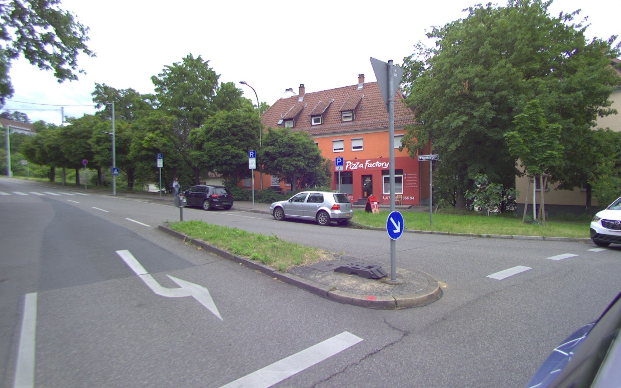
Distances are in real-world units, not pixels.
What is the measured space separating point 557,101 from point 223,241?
60.1ft

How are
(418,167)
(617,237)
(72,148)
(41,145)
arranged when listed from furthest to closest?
(41,145) > (72,148) > (418,167) > (617,237)

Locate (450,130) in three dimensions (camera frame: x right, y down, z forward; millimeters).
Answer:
(9900, -3942, 22022)

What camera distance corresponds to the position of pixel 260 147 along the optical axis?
24.6m

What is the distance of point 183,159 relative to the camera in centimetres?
2827

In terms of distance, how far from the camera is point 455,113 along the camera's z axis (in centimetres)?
1834

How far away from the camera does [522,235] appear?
1107 centimetres

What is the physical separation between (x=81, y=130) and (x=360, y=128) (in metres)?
26.9

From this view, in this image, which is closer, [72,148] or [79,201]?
[79,201]

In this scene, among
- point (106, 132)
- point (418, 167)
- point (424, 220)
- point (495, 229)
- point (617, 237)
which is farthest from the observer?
point (106, 132)

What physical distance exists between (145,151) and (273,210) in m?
15.1

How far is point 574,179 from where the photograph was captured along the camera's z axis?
21.5 meters

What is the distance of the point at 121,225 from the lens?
10933 millimetres

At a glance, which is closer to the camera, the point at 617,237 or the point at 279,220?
the point at 617,237

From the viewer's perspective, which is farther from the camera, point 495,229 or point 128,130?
point 128,130

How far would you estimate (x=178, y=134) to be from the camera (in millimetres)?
30663

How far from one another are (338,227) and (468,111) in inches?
461

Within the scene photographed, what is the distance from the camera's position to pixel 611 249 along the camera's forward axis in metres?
9.08

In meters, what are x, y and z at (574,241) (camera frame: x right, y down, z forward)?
(8.82, 1.63, 10.56)

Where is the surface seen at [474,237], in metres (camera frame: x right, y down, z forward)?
(5.56, 1.50, 10.61)

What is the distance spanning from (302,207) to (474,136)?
12.5 metres

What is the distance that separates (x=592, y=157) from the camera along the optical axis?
62.4ft

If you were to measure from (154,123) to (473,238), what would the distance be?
79.6ft
